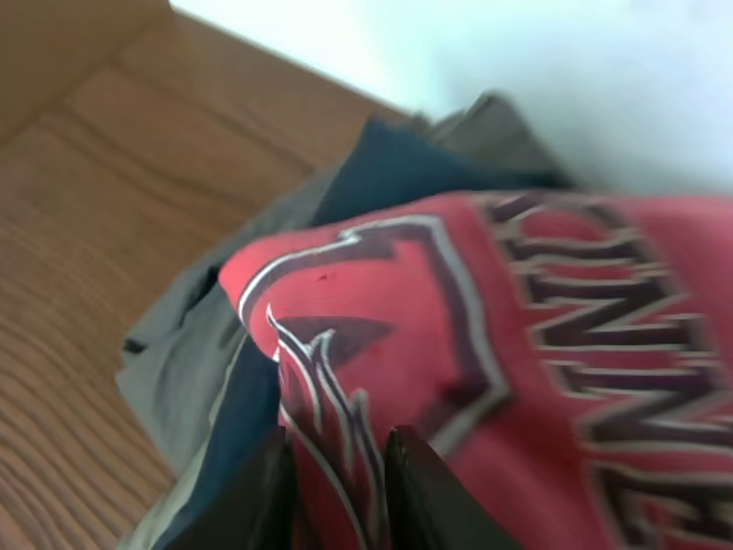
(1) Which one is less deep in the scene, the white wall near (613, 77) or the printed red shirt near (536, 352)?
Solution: the printed red shirt
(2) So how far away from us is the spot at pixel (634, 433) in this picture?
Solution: 12 centimetres
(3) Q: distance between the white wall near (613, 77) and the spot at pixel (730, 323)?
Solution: 16 centimetres
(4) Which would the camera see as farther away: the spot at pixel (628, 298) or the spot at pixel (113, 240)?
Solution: the spot at pixel (113, 240)
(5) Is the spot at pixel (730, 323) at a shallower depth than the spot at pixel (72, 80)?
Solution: yes
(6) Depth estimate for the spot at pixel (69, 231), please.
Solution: 33 centimetres
